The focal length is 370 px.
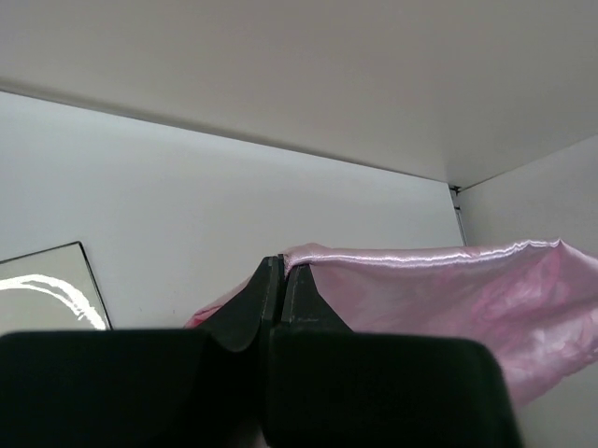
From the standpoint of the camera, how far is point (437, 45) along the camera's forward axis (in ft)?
1.575

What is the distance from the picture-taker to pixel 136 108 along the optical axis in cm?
58.1

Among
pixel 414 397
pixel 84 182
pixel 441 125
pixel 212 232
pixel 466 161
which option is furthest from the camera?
pixel 466 161

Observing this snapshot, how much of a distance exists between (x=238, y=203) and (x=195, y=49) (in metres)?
0.257

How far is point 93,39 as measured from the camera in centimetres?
43.8

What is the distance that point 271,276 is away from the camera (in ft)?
0.397

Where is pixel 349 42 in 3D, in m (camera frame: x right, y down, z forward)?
(0.065, -0.237, 0.468)

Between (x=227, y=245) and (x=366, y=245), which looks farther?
(x=366, y=245)

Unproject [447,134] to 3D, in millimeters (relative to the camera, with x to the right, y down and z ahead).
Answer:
(293, -184, 724)

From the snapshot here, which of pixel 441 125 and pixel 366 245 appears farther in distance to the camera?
pixel 366 245

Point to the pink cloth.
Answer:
(448, 289)

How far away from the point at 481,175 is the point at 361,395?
1.044 meters

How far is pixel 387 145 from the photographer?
0.754 meters

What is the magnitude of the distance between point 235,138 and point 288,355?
0.683 metres

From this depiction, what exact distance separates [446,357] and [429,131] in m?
0.742

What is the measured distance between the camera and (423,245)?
861mm

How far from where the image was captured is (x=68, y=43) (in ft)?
1.451

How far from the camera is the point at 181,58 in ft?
1.566
